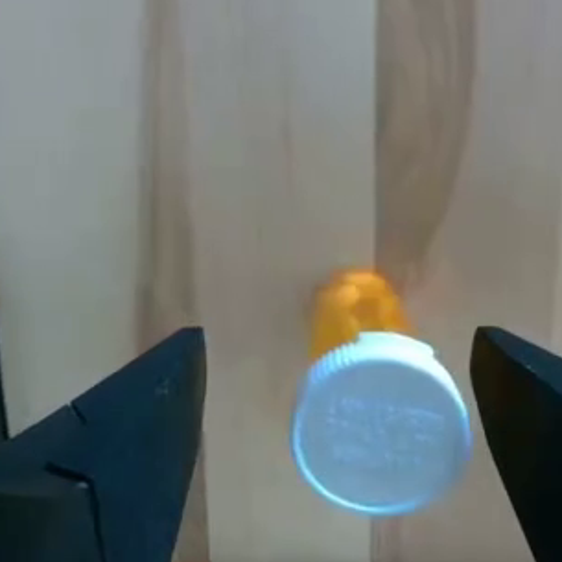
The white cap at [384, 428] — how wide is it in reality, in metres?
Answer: 0.024
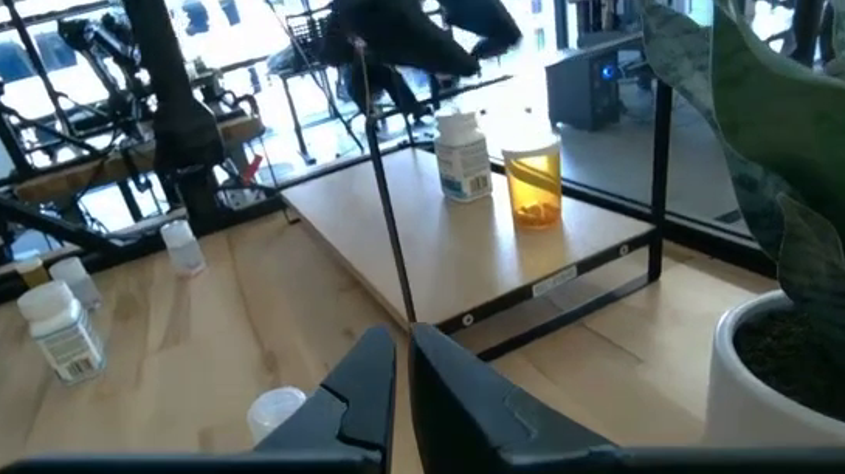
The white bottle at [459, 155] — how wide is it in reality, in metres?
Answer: 0.043
